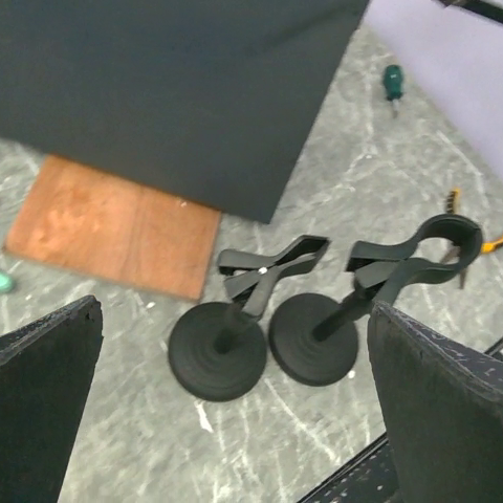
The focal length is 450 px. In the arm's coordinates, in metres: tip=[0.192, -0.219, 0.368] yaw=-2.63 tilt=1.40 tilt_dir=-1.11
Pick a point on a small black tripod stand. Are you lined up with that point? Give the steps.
Small black tripod stand: pixel (314, 337)
Spot straight below the gripper: (154, 438)
Error right in the image ≈ 0.166 m
Error up in the image ≈ 0.111 m
Image right, in the arm's axes = (cos(yaw), sin(yaw)) = (cos(-2.63), sin(-2.63)) = (-0.872, -0.490)
Image up, in the arm's axes = (-sin(yaw), cos(yaw)) = (0.490, -0.872)
Move = error right × image right + error up × image up = 0.166 × (-0.872, -0.490) + 0.111 × (0.490, -0.872) = (-0.090, -0.178) m
New position = tip + move = (0.192, -0.219) + (-0.090, -0.178) = (0.102, -0.397) m
Length of the move = √((-0.090)² + (-0.178)²) = 0.199 m
Lined up (within 0.02 m)? 0.199 ≥ 0.02, so no
